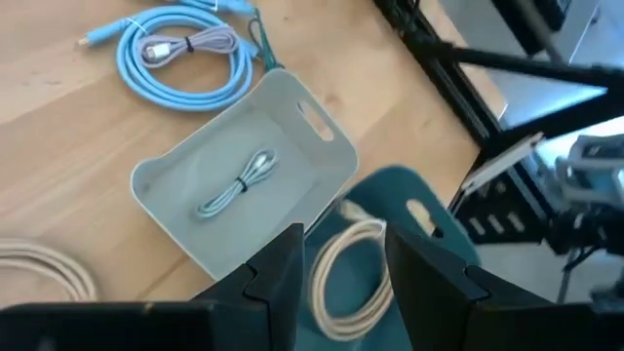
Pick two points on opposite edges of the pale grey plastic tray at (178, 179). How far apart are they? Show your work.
Physical span ≈ 20.5 cm
Opposite edges: (169, 233), (333, 119)
Apparent span = √((333 - 169)² + (233 - 119)²) = 200 px
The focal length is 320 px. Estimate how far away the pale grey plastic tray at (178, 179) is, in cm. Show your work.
Distance = focal length × physical span / apparent span = 320 × 20.5 / 200 = 32.8 cm
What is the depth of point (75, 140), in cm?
29.3
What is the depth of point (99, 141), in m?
0.303
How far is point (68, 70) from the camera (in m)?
0.304
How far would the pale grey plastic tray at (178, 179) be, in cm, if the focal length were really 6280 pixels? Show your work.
Distance = focal length × physical span / apparent span = 6280 × 20.5 / 200 = 643.7 cm
